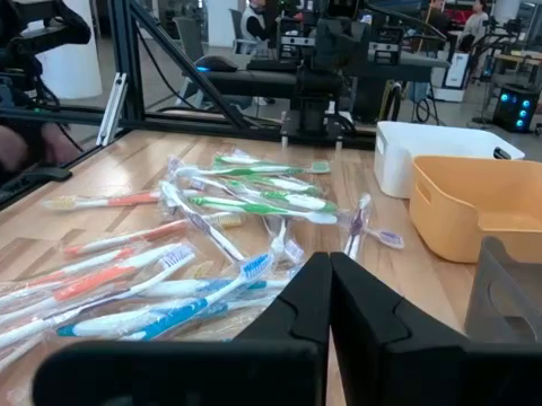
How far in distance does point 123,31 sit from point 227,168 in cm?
35.8

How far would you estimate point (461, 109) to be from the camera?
4.224m

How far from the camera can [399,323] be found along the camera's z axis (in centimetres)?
6.3

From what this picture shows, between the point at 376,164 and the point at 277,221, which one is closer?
the point at 277,221

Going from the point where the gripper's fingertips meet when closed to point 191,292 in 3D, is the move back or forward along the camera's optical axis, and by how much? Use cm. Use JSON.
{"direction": "forward", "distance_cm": 20.0}

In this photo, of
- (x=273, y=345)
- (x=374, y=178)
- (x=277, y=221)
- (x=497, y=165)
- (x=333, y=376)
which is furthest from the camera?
(x=374, y=178)

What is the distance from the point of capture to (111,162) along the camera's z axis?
1.963ft

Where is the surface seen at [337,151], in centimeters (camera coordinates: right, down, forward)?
(13.0, -10.0, 70.9)

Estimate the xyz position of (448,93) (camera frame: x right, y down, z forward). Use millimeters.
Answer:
(2128, -1316, 4233)

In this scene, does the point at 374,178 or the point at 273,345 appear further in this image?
the point at 374,178

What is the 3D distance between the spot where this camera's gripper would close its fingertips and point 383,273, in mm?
281

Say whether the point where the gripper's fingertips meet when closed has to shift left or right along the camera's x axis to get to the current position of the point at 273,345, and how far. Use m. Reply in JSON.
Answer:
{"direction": "left", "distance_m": 0.018}

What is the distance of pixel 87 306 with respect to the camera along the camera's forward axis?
0.272 m

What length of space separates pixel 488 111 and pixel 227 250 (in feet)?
16.175

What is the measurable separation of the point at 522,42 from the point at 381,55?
15.068 ft

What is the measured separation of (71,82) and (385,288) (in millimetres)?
3907

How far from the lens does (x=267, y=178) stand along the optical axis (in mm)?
536

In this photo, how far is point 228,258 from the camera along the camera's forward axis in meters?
0.372

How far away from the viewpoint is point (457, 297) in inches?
13.30

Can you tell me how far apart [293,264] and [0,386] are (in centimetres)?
23.8

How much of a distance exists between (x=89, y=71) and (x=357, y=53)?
356.4 cm

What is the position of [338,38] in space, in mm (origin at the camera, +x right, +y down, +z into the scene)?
(90, -217, 480)

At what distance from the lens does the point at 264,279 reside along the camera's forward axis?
0.328 m

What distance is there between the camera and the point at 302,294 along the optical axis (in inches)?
2.97

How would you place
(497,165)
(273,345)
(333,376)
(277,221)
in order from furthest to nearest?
1. (497,165)
2. (277,221)
3. (333,376)
4. (273,345)

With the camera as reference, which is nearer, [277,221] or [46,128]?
[277,221]

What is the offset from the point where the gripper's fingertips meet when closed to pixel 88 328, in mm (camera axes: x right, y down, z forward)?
(-144, 69, 154)
